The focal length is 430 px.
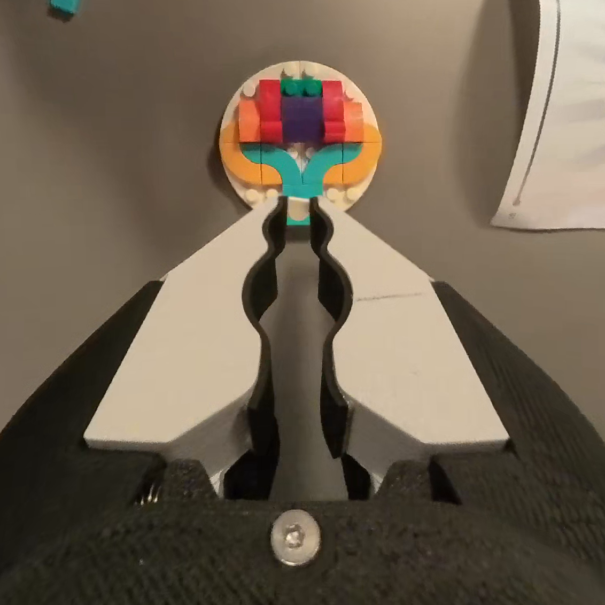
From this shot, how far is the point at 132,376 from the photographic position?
0.077 m

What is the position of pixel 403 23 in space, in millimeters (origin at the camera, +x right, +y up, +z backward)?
(41, 114, -159)

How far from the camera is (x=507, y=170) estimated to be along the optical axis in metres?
0.178

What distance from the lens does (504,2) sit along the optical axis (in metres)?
0.161

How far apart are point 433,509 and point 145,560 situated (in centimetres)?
3.4

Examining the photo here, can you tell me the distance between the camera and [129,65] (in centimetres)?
15.3

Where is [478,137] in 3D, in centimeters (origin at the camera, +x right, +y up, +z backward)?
(7.5, 7.1, -17.3)

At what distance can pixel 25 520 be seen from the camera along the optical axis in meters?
0.060

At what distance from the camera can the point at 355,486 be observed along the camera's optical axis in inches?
7.97

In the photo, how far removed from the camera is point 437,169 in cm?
17.5

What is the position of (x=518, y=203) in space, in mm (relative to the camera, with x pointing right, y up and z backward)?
(89, 42, -174)

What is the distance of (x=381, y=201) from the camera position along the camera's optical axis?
6.91 inches

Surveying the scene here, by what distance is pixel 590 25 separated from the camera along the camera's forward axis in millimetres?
142
